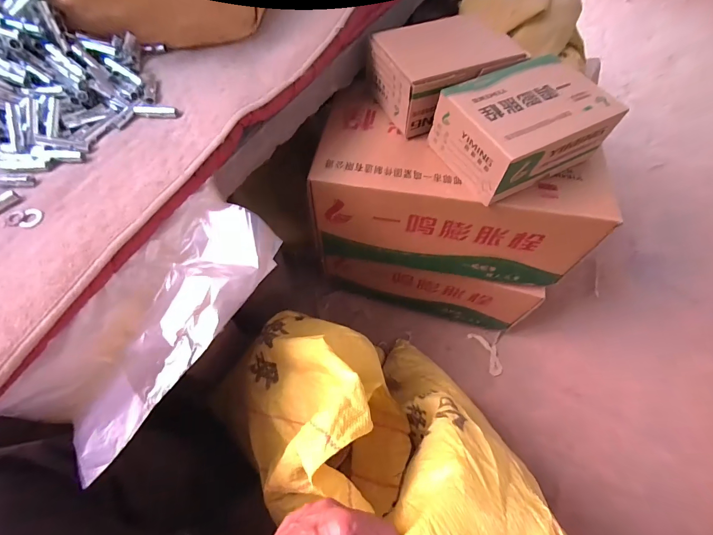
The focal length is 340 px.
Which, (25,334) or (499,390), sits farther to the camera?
(499,390)

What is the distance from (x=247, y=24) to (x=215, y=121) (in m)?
0.181

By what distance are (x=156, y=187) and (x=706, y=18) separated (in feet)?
5.931

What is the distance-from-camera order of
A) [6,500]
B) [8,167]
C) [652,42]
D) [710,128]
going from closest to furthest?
1. [6,500]
2. [8,167]
3. [710,128]
4. [652,42]

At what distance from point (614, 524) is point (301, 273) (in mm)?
703

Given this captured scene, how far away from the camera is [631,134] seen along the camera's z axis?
91.9cm

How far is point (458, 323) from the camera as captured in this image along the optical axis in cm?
70.8

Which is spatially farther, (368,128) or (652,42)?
(652,42)

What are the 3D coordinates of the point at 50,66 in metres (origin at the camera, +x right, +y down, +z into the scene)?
(-0.316, -0.208, 0.352)

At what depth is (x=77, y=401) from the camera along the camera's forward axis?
29.6cm

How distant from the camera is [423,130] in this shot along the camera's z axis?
0.461 meters

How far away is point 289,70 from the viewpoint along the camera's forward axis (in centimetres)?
39.7

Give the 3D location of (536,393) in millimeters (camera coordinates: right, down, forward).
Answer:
(351, 246, 664)

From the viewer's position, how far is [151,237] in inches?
12.50

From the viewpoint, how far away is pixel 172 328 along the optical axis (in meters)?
0.292

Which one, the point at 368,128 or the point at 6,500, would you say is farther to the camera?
the point at 368,128

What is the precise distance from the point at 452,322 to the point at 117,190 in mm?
599

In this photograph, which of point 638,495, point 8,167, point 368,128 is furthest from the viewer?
point 638,495

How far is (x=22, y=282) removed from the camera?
0.273 m

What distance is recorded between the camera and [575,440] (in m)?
0.631

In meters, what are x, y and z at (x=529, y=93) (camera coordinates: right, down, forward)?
(0.204, -0.206, 0.402)

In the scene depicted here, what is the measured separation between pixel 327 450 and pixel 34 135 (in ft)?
1.325

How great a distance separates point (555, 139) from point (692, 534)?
2.219 feet
